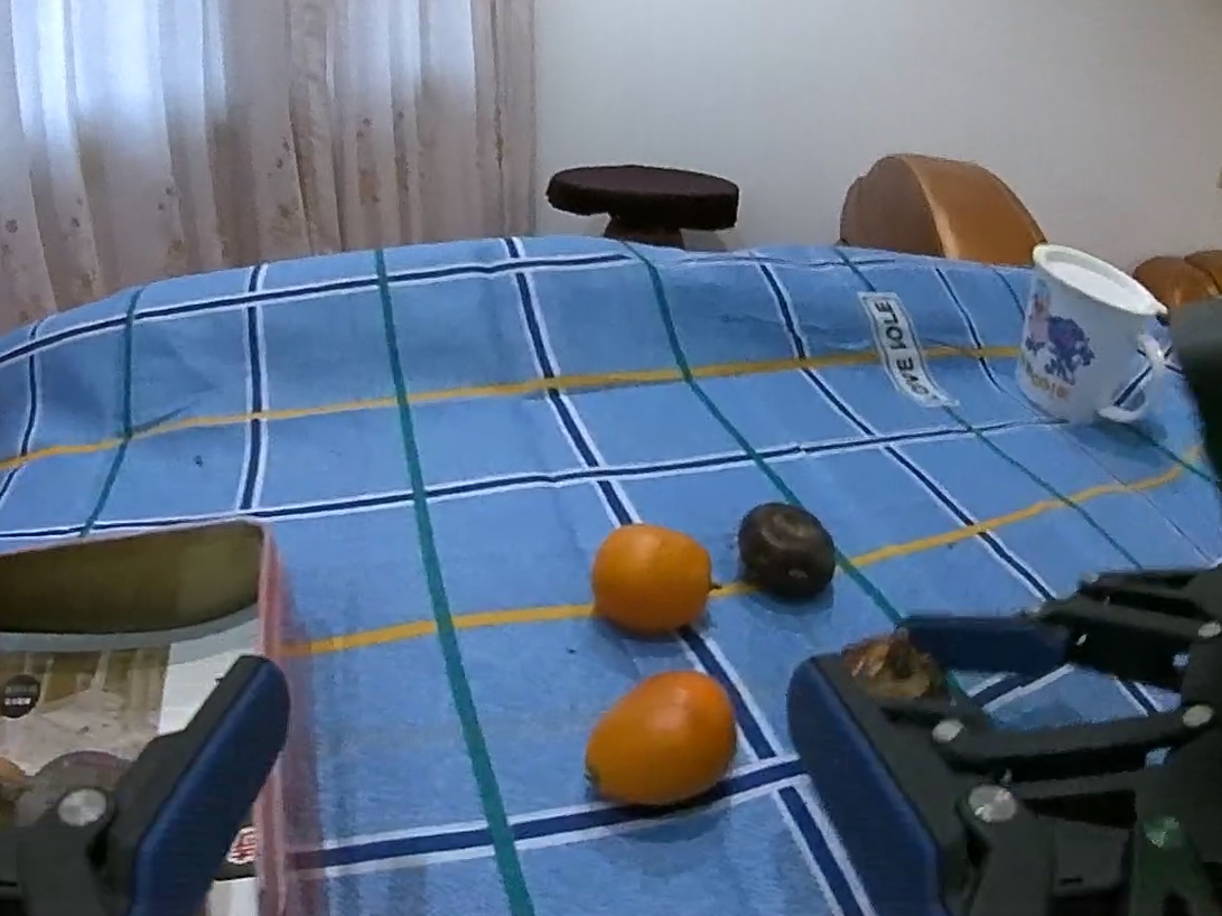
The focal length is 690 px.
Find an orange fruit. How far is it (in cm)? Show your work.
Position in the image: (651, 578)
Edge pixels: (591, 578), (710, 578)
Apparent span = 710 − 591 = 119 px
Physical span ≈ 3.9 cm
Distance from the camera = focal length × physical span ÷ apparent span = 690 × 3.9 ÷ 119 = 22.6 cm
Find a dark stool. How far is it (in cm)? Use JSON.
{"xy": [644, 204], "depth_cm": 191.3}
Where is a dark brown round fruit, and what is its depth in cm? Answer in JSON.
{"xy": [787, 548], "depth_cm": 22.7}
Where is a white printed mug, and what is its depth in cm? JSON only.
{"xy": [1087, 339], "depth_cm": 32.1}
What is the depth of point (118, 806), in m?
0.068
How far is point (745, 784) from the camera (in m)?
0.171
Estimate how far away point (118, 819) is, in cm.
6.6
